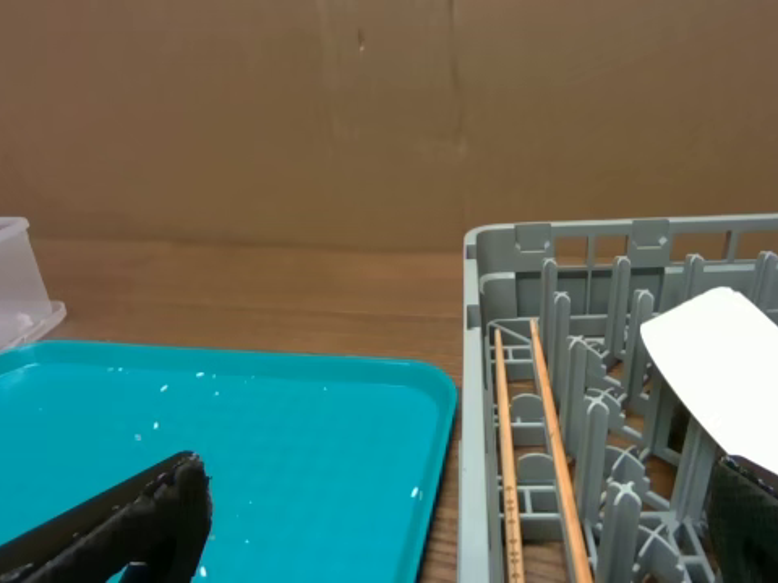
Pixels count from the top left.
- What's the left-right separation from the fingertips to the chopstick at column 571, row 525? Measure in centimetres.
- Should be 5.3cm right.
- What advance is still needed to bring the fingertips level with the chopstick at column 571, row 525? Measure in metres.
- Roughly 0.107m ahead of the tips.
